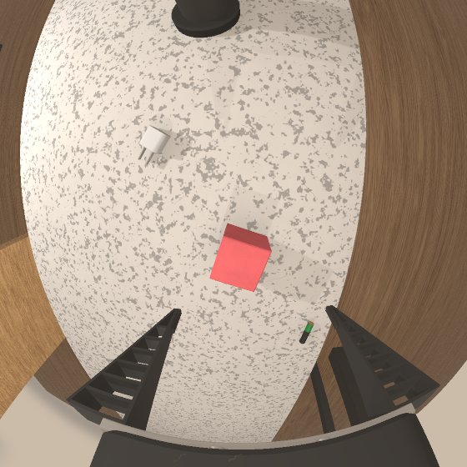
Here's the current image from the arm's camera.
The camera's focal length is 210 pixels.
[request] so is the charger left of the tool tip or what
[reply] yes
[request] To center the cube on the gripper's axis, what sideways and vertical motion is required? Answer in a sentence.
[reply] The move is 0.9 centimetres to the left and 0.5 centimetres up.
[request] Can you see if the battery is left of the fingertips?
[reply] no
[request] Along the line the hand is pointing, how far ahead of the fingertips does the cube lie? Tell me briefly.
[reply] 8.0 centimetres along the approach axis.
